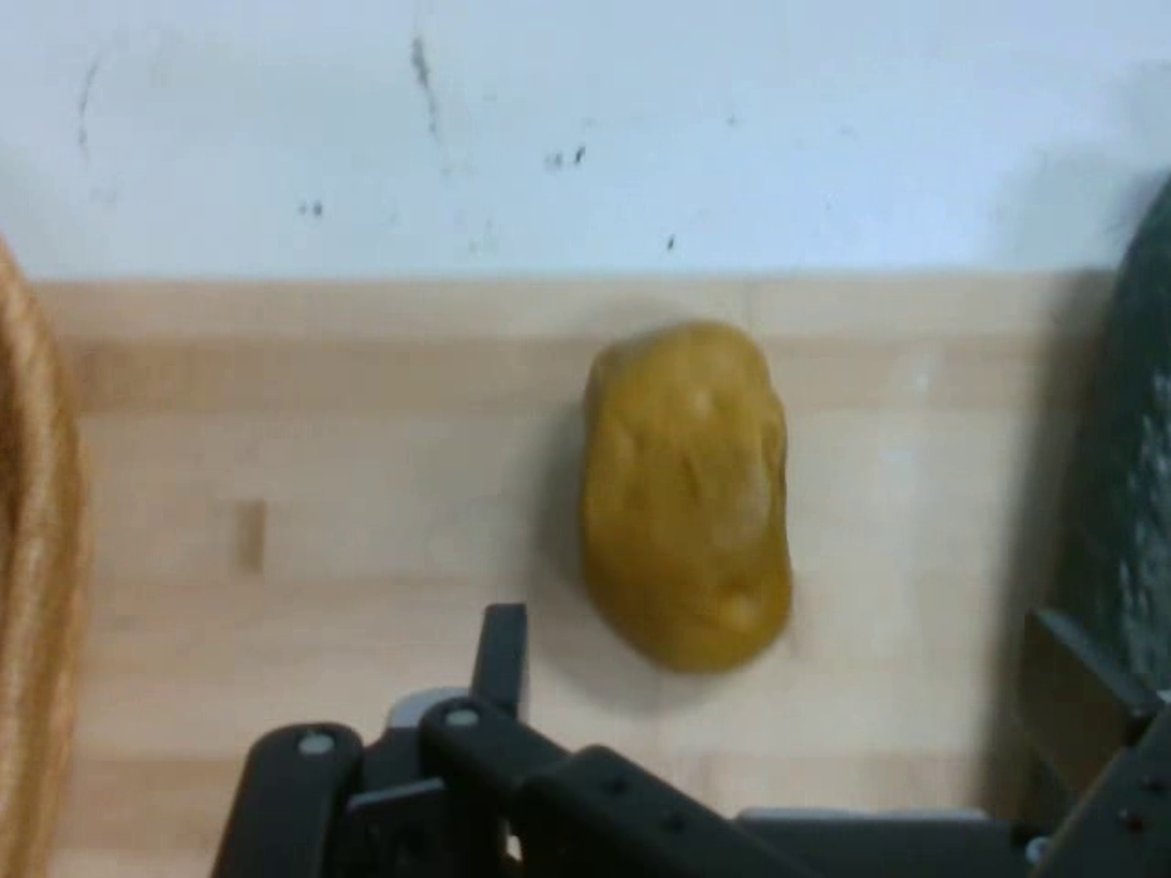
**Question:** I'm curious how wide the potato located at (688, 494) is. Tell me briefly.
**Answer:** About 2.0 inches across.

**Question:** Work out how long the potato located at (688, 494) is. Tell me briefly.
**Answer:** I'd say 3.6 inches.

